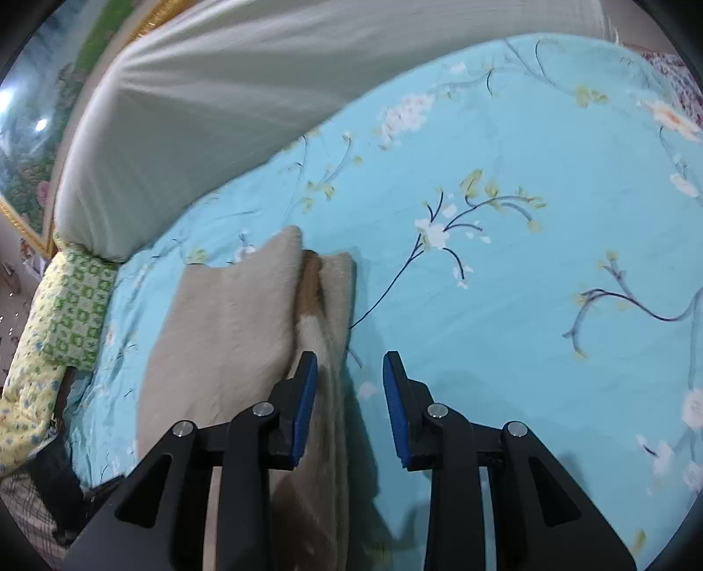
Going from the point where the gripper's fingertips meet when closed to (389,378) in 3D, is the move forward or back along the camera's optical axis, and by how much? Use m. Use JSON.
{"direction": "back", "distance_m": 0.029}

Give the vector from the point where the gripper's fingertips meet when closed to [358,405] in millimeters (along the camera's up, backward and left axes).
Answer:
(-30, -16, -3)

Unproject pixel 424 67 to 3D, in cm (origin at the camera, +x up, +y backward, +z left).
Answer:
(27.8, -24.3, -9.2)

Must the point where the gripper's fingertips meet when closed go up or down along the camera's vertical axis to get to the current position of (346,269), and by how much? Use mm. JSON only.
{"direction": "up", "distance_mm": 50}

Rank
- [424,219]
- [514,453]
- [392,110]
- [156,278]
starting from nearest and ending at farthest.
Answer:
[514,453], [424,219], [392,110], [156,278]

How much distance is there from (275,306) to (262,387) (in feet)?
0.162

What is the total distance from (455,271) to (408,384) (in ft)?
0.275

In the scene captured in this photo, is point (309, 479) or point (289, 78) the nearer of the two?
point (309, 479)

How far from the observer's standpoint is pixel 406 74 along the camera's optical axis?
25.5cm

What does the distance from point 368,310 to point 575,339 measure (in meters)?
0.123

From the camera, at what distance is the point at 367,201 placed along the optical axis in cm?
21.4

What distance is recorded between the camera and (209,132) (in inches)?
13.31

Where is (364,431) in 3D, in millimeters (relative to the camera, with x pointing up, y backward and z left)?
(-78, -135, -7)

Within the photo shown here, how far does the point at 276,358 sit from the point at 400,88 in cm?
31.2

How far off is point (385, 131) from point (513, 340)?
8.83 inches

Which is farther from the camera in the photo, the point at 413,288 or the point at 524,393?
the point at 413,288

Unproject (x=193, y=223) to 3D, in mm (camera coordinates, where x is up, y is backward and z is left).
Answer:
(114, -401, 271)

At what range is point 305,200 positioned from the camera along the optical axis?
26.5cm

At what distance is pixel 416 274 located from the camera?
0.164 m

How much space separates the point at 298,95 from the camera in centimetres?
30.9

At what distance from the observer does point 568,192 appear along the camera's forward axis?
12.2 centimetres

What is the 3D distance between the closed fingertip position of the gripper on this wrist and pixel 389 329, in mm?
38

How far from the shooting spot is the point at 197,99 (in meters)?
0.285

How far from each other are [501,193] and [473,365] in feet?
0.368

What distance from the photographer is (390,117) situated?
0.240 m

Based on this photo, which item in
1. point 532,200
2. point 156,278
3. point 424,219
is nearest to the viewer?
point 532,200

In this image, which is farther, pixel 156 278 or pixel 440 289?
pixel 156 278
